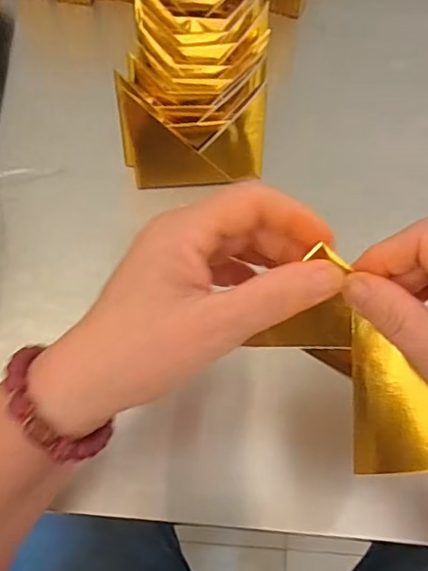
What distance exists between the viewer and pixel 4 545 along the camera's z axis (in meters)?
0.273

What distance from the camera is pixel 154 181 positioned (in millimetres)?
430

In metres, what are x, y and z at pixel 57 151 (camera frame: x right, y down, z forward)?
(-0.141, -0.120, 0.501)

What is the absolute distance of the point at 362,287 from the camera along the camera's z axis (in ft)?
0.825

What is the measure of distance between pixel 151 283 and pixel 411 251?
115 mm

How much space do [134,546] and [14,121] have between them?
0.387 m

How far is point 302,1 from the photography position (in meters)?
0.522

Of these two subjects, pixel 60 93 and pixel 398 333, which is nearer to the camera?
pixel 398 333

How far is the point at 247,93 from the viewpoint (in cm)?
40.7

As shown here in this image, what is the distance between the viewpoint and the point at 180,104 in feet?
1.390

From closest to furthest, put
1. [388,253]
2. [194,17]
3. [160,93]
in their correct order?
[388,253] → [160,93] → [194,17]

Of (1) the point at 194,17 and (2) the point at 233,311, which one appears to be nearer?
(2) the point at 233,311

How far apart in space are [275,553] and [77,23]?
920 millimetres

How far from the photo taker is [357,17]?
0.527 meters

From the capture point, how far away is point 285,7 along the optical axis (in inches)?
19.89

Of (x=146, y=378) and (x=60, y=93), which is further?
(x=60, y=93)

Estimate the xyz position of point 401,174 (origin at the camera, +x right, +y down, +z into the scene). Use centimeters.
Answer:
(15.5, -9.1, 46.6)

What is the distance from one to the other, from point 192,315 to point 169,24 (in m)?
0.314

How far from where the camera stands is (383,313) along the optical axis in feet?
0.803

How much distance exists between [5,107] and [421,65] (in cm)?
37.0

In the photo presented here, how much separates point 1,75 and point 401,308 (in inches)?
16.51

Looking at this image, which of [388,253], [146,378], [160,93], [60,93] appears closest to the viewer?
[146,378]

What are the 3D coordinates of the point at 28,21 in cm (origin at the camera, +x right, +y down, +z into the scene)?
(-17.3, -24.3, 52.5)
